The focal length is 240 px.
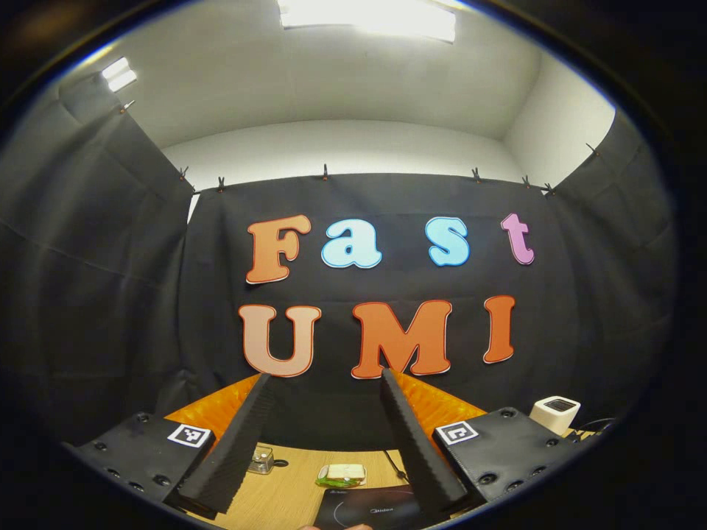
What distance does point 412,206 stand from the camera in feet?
2.752

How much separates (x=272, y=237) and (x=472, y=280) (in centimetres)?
72.6

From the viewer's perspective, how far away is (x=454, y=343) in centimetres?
65.7

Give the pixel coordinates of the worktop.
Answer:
[283, 493]

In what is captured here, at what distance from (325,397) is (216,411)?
67.6cm

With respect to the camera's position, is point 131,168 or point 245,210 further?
point 245,210

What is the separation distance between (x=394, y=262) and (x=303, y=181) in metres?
0.540

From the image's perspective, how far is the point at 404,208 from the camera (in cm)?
83.7

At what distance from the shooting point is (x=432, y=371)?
0.631m

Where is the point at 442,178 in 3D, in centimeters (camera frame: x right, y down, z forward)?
(39.2, -41.1, 89.3)

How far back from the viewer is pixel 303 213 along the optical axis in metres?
0.851

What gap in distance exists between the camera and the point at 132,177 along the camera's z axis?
48.7 cm

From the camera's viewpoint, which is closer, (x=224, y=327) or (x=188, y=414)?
(x=188, y=414)

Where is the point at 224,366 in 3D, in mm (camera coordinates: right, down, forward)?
(-443, 413, 669)

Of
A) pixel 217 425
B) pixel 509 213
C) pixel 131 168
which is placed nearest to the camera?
pixel 217 425

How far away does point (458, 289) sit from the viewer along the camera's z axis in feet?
2.350

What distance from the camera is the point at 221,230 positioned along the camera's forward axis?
0.847m

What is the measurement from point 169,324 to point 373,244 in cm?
81.2
